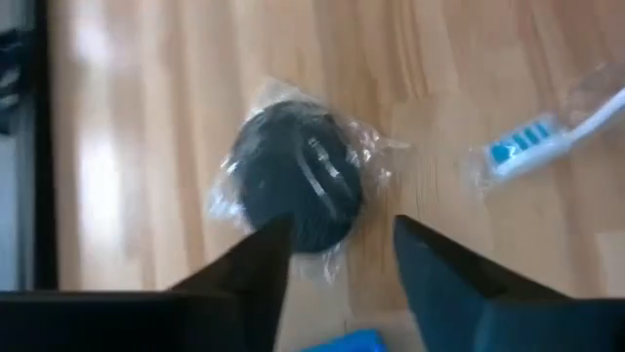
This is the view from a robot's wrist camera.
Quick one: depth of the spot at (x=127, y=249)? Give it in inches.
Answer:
9 inches
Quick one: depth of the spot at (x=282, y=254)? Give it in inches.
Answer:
4 inches
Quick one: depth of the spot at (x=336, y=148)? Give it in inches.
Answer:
7 inches
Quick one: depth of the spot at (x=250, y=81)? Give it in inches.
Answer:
9 inches
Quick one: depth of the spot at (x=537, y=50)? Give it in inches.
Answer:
7 inches
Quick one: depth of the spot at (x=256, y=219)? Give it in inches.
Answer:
7 inches
